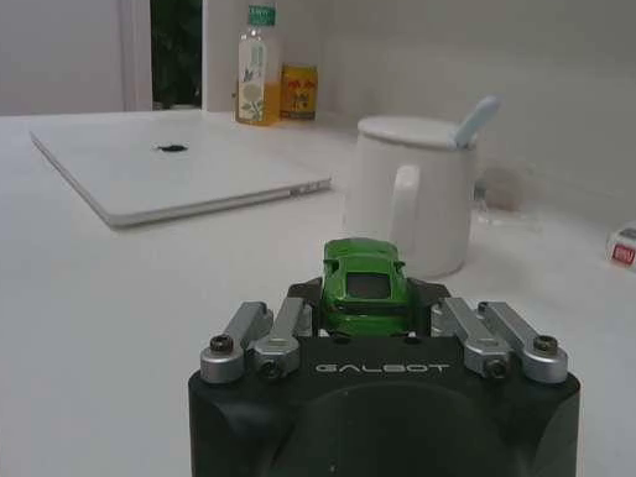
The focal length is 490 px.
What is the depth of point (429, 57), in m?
0.73
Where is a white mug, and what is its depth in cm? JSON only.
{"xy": [410, 195], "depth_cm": 28.3}
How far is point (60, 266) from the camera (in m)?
0.30
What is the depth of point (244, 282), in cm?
30.4
